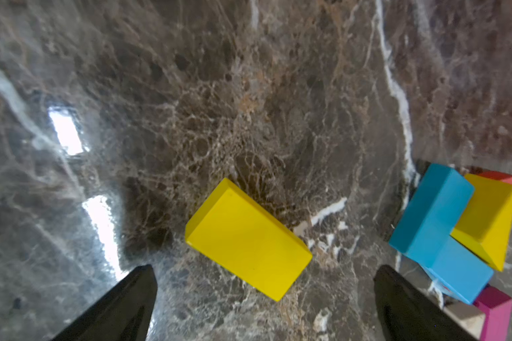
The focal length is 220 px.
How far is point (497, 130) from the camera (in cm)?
16.8
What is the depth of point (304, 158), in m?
0.124
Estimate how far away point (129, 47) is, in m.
0.091
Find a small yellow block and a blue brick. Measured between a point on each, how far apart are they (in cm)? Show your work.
Small yellow block: at (232, 231), depth: about 10.3 cm
Blue brick: at (434, 210), depth: about 14.1 cm
Offset across the image: about 12.3 cm
Depth offset = 14.1 - 10.3 = 3.8 cm
Straight-line distance = sqrt(offset across the image^2 + depth offset^2) = sqrt(12.3^2 + 3.8^2) = 12.9 cm
